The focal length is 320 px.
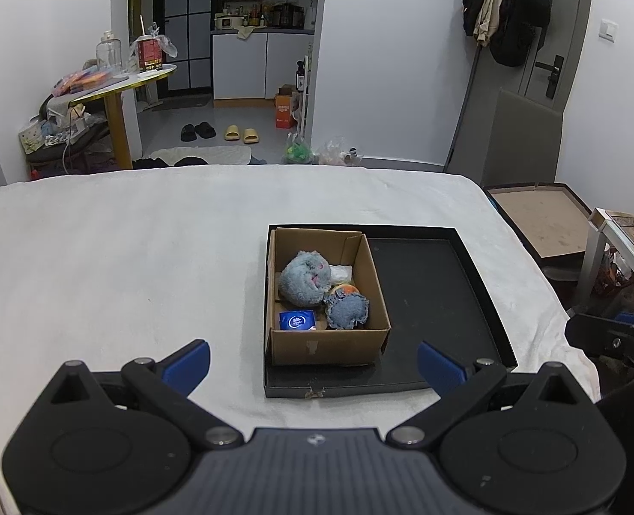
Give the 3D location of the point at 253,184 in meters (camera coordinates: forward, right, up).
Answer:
(0.820, -0.168, 0.194)

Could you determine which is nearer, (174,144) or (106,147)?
(106,147)

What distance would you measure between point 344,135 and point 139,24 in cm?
257.6

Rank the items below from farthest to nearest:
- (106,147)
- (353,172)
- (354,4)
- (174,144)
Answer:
(174,144)
(106,147)
(354,4)
(353,172)

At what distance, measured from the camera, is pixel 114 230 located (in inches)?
25.14

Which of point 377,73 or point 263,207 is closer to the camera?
point 263,207

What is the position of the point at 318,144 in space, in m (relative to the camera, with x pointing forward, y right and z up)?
(1.800, 0.009, 0.664)

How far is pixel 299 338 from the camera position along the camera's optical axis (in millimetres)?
385

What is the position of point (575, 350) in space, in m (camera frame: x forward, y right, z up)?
(0.480, 0.539, -0.189)

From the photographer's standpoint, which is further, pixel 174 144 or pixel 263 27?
pixel 263 27

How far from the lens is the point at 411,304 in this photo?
55.4cm

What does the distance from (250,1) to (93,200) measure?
2.748m

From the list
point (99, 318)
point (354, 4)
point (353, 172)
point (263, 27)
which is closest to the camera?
point (99, 318)

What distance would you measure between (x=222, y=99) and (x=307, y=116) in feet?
4.116

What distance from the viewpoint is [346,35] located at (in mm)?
1367

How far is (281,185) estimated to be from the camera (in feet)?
2.701

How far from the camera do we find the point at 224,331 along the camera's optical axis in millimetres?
481

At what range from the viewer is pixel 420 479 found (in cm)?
4.5

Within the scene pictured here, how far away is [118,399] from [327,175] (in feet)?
2.825

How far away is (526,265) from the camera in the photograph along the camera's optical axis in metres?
0.657

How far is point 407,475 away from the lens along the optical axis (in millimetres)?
46

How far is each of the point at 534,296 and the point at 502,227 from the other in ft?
0.818

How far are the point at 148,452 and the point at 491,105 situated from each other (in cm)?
188.1
